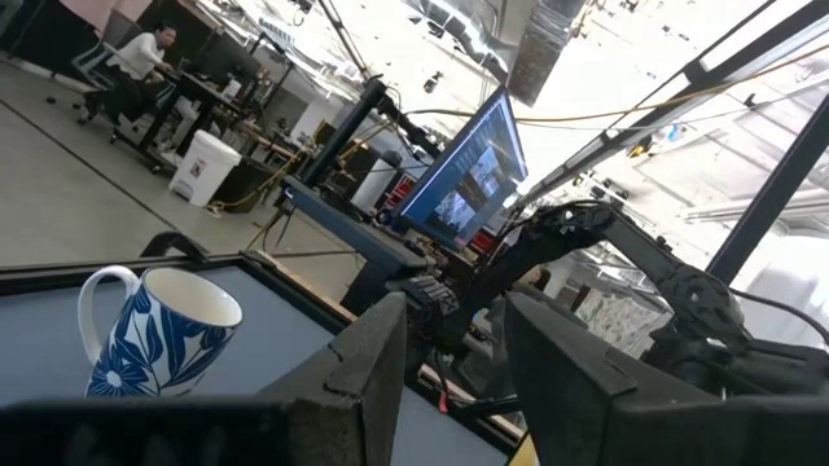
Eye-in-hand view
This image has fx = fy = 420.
[request] If someone wants to set a spoon beside the blue-patterned mug on the side opposite the gripper, which side, left or right, in the camera's view should they use?
[reply] Left.
[request] Is the handle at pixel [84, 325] closer to the image's right edge than to its left edge?
[reply] No.
